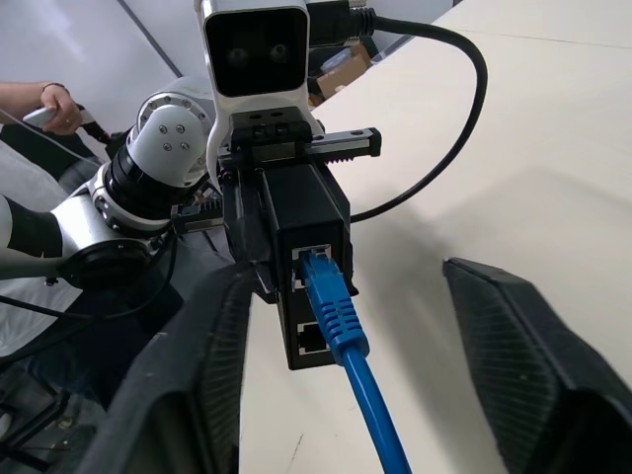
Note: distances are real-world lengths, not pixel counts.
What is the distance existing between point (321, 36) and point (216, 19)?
47 mm

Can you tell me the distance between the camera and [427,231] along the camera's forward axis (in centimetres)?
28.9

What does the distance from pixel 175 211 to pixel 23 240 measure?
0.497ft

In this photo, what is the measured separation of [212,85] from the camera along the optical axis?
16.3 centimetres

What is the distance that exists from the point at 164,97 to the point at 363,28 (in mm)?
134

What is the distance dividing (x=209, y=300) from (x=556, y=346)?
6.1cm

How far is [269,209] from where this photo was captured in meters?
0.138

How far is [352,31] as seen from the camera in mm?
166

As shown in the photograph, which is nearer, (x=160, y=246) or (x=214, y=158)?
(x=214, y=158)

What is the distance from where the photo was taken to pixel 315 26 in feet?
0.533

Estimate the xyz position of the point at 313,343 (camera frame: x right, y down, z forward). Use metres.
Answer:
(0.001, 0.038, 0.140)

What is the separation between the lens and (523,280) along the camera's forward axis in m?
0.082

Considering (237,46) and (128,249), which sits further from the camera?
(128,249)

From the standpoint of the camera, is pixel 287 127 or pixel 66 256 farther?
pixel 66 256

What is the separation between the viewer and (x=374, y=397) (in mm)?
85

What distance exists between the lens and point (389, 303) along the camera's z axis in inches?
10.40

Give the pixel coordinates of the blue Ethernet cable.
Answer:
[341, 327]

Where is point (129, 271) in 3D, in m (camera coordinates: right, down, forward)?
(-0.149, 0.028, 0.319)
